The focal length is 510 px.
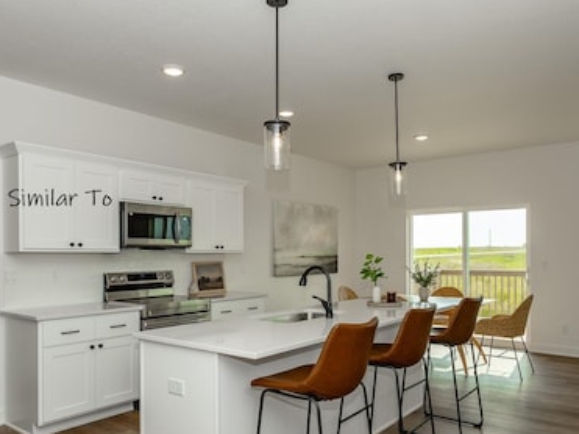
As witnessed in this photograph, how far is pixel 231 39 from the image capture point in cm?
339

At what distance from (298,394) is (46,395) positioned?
220 cm

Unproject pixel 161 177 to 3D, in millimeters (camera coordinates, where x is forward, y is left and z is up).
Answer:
(4891, 1214, 365)

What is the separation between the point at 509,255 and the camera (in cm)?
679

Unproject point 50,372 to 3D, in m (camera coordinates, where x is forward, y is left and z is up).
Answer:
(3.55, 1.70, -1.11)

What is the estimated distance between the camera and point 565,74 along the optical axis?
4.00 meters

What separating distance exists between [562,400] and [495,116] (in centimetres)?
274

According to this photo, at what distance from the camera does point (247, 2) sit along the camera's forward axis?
2926mm

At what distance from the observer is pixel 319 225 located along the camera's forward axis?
7302 millimetres

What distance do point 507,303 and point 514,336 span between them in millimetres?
1719

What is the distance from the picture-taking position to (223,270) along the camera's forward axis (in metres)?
5.80

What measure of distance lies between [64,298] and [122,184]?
1.10 metres

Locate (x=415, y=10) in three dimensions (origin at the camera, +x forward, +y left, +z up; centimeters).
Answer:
(301, -72, 117)

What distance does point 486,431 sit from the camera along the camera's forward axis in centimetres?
362

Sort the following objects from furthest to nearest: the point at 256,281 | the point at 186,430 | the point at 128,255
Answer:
the point at 256,281 > the point at 128,255 > the point at 186,430

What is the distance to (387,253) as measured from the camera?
7804 mm

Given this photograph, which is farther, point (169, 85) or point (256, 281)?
point (256, 281)

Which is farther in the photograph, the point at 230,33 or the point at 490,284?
the point at 490,284

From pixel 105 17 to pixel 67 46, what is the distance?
20.9 inches

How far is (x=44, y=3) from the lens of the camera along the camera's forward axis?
2.93m

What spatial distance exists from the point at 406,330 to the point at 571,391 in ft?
9.72

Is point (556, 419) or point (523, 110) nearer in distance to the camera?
point (556, 419)

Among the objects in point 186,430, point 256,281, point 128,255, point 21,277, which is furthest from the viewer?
point 256,281
